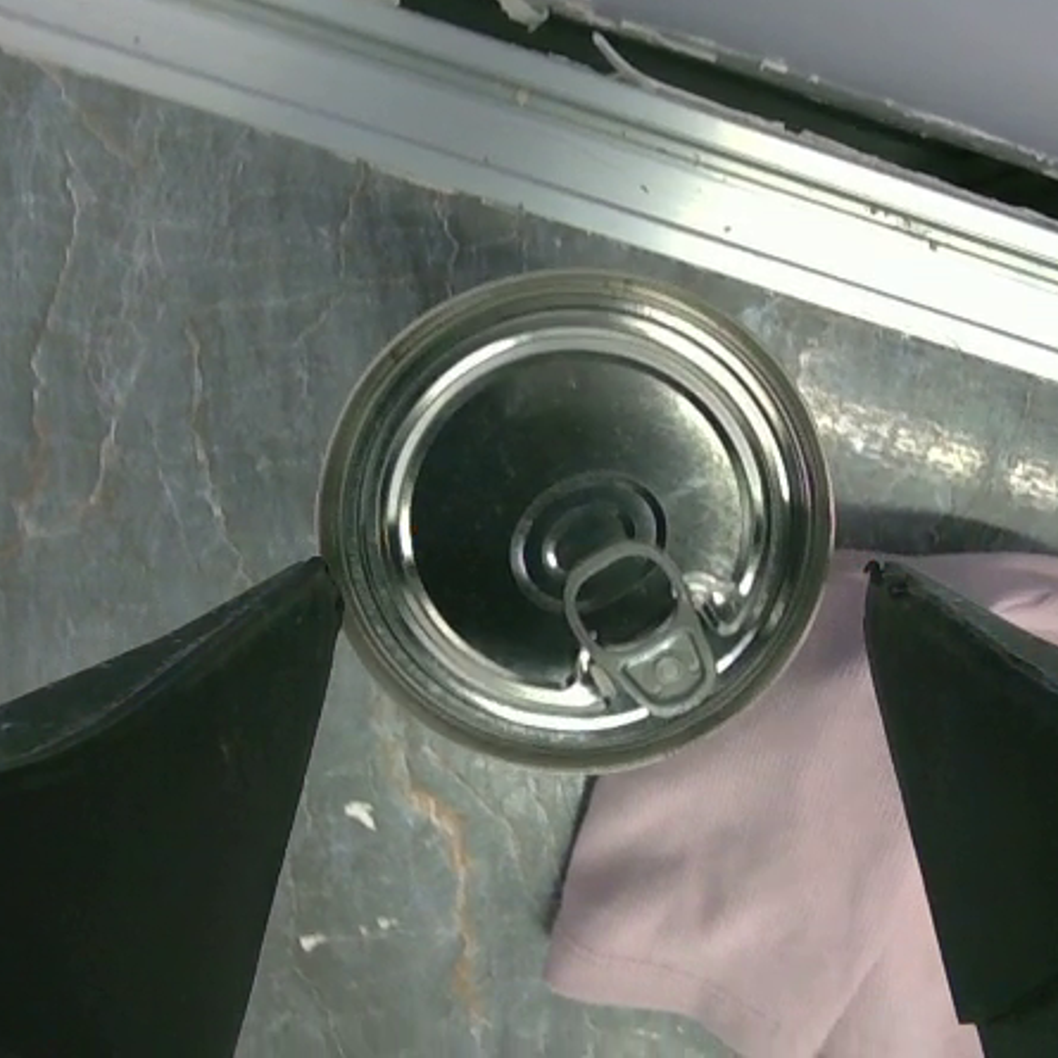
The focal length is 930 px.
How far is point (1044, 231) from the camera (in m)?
0.307
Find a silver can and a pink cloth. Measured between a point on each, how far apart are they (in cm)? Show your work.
Silver can: pixel (574, 500), depth ≈ 14.7 cm
Pink cloth: pixel (742, 897), depth ≈ 24.6 cm
Offset across the image ≈ 11.4 cm
Depth offset = 24.6 - 14.7 = 9.9 cm
Straight-line distance = √(offset across the image² + depth offset²) = √(11.4² + 9.9²) = 15.1 cm
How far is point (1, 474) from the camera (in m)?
0.257
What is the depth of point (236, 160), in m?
0.243
